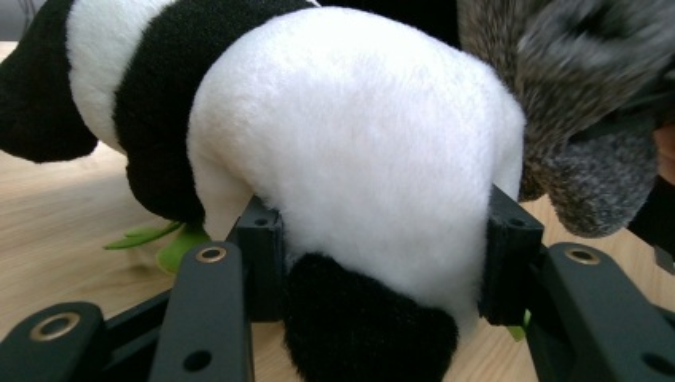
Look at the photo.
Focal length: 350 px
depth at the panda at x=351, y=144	7.7 centimeters
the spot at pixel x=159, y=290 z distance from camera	18.1 centimeters
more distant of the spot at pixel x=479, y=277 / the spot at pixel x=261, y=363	the spot at pixel x=261, y=363
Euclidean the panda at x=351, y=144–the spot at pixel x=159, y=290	15.5 centimeters
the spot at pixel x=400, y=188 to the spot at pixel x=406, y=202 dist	0.3 centimeters
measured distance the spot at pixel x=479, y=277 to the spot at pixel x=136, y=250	18.4 centimeters
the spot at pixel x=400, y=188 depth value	7.5 centimeters
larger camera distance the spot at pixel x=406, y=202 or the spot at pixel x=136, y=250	the spot at pixel x=136, y=250
